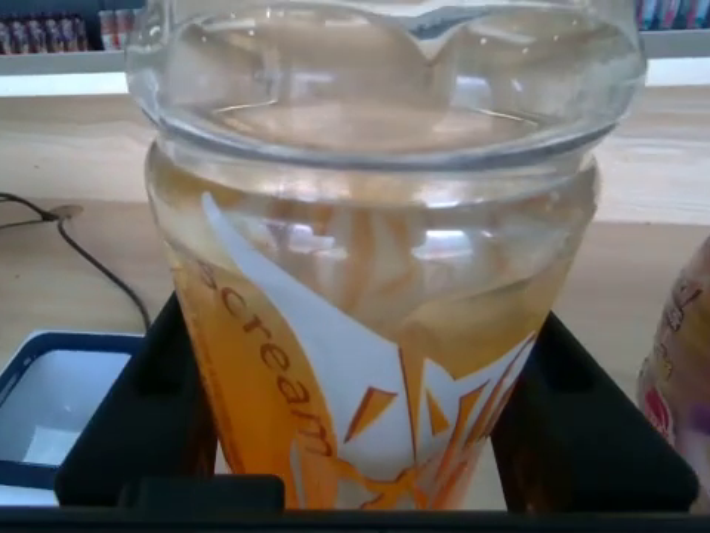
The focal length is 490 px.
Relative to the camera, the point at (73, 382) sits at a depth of 0.24 m.
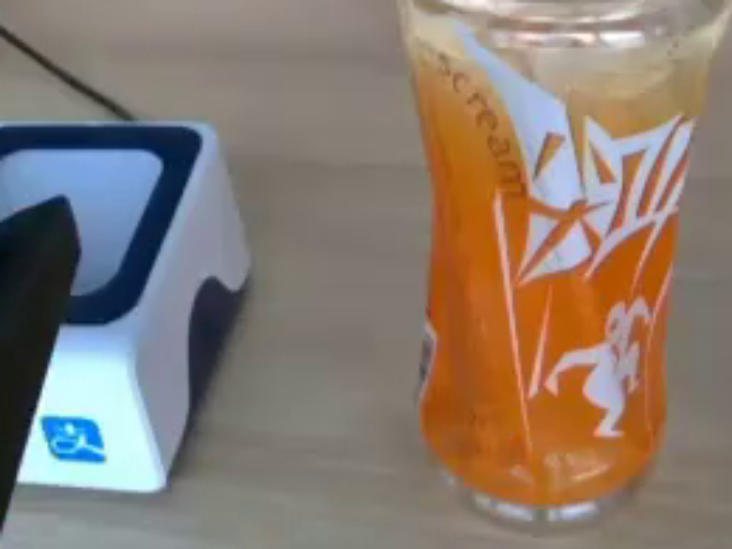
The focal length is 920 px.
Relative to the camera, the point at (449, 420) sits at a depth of 0.24 m.
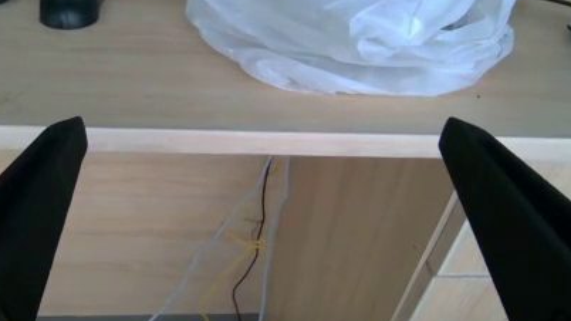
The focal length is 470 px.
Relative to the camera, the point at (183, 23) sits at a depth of 0.42 m.
